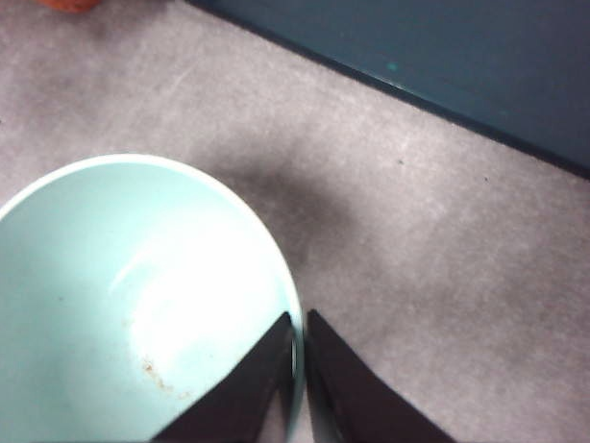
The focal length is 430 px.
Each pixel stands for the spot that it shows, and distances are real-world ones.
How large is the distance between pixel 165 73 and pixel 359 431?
0.188m

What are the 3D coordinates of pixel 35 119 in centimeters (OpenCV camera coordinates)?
(-12.7, -5.0, 21.5)

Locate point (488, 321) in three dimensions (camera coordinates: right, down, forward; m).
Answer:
(0.074, 0.038, 0.167)

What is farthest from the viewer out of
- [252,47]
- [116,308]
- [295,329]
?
[252,47]

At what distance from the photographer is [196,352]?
0.575 ft

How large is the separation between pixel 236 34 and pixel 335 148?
0.074 meters

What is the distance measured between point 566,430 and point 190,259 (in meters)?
0.155

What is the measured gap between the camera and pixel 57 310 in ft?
0.548

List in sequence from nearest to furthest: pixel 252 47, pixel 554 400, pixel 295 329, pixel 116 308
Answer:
pixel 295 329 → pixel 554 400 → pixel 116 308 → pixel 252 47

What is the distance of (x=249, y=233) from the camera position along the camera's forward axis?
15.4cm

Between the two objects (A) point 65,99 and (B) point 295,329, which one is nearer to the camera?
(B) point 295,329

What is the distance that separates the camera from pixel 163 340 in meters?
0.178

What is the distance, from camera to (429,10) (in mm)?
187

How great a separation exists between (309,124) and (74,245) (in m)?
0.107

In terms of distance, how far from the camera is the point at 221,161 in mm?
195

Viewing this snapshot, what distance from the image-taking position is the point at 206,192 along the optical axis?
0.146 m

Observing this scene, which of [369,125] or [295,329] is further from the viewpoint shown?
[369,125]

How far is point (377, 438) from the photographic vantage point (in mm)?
67

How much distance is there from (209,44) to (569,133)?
159mm

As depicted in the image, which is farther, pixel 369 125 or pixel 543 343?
pixel 369 125

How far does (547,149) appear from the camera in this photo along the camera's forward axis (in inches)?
6.62

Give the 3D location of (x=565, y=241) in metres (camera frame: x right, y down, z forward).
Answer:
(0.104, 0.008, 0.167)

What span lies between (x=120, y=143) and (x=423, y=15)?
14.8 centimetres
